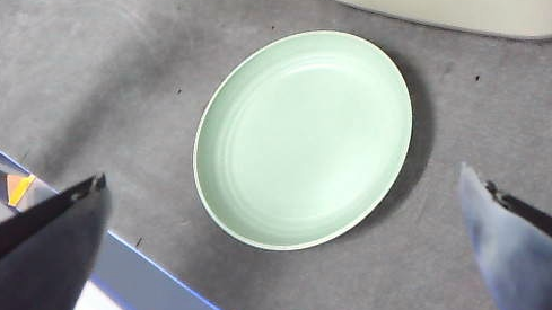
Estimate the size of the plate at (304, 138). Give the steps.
Actual size ≈ 19.7 cm
Edge pixels: (218, 225), (388, 55)
Size in pixels = √((388 − 218)² + (225 − 55)²) = 240 px
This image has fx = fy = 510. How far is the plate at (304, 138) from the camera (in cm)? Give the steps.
Distance = focal length × actual size / size in pixels = 510 × 19.7 / 240 = 41.9 cm
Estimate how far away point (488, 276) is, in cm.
12.0
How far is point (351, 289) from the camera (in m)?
0.370
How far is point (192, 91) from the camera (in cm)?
53.8
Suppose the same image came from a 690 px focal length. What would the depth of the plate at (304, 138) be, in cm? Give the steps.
Distance = focal length × actual size / size in pixels = 690 × 19.7 / 240 = 56.6 cm
